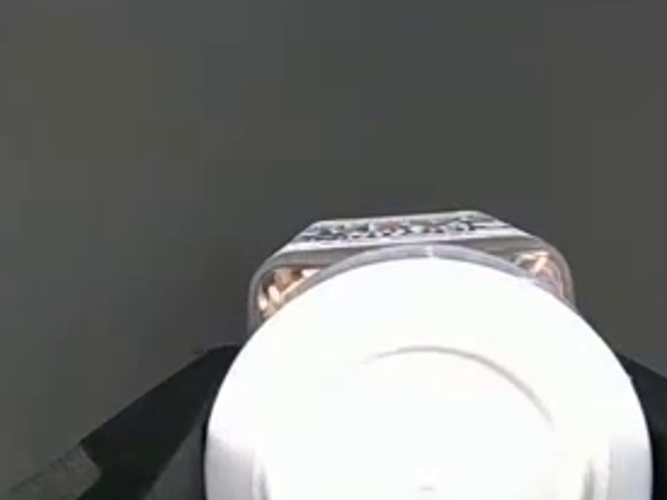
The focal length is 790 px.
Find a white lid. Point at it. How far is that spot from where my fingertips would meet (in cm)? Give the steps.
Where the fingertips would meet: pixel (399, 393), depth ≈ 11.0 cm
White lid: pixel (430, 438), depth ≈ 7.8 cm
Ahead = object depth - fingertip depth = 7.8 - 11.0 = -3.2 cm
Right of the fingertips ≈ 0.0 cm
Down from the fingertips ≈ -0.1 cm
Distance = √(ahead² + right² + down²) = √((-3.2)² + 0.0² + (-0.1)²) = 3.2 cm
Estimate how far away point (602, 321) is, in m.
0.204
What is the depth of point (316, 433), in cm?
7.8
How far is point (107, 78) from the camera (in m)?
0.188
